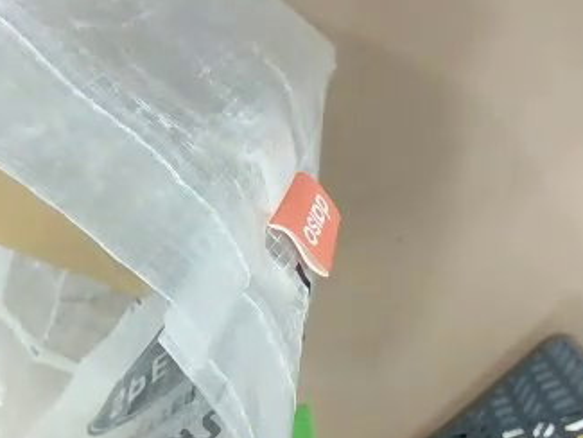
> Give the depth of the spot at column 384, row 388 relative to the camera.
About 408 mm
> Depth to the spot at column 40, row 105, please.
About 102 mm
> Could you estimate how far the spot at column 368, row 419 is from the camera?
About 413 mm
> What distance separates the spot at column 472, row 254 from the spot at column 384, row 388?
About 103 mm
> What's the length of the vector from the spot at column 368, row 419 to the spot at column 88, row 151?
About 350 mm
